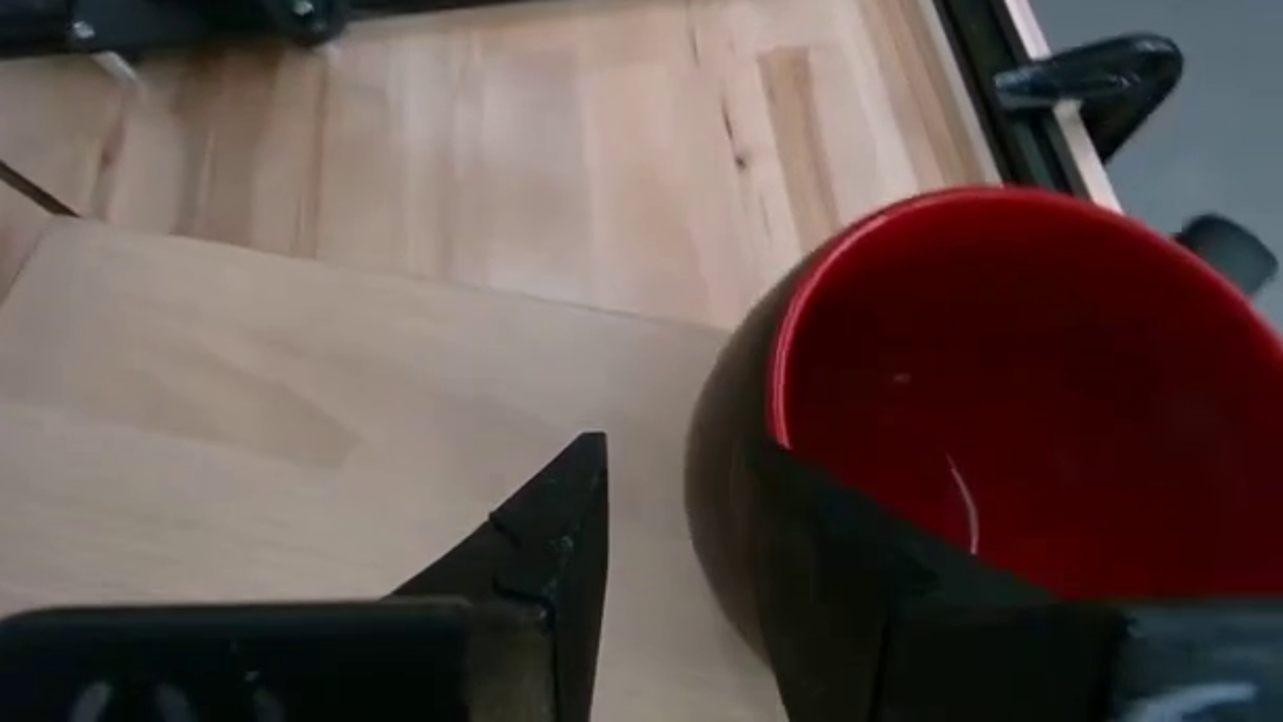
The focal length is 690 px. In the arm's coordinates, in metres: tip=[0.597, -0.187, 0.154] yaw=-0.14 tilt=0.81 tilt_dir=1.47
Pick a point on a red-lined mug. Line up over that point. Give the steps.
Red-lined mug: pixel (1003, 359)
Spot straight below the gripper: (671, 559)
Offset right in the picture ≈ 0.071 m
Offset up in the picture ≈ 0.032 m
Picture right, in the arm's axes = (cos(yaw), sin(yaw)) = (cos(-0.14), sin(-0.14)) = (0.990, -0.140)
Picture up, in the arm's axes = (-sin(yaw), cos(yaw)) = (0.140, 0.990)
Move = offset right * picture right + offset up * picture up = 0.071 * (0.990, -0.140) + 0.032 * (0.140, 0.990) = (0.075, 0.022) m
Goal = tip + move = (0.597, -0.187) + (0.075, 0.022) = (0.672, -0.165) m
Length of the move = sqrt(0.075^2 + 0.022^2) = 0.078 m
Lined up already (within 0.02 m)? 0.078 >= 0.02, so no
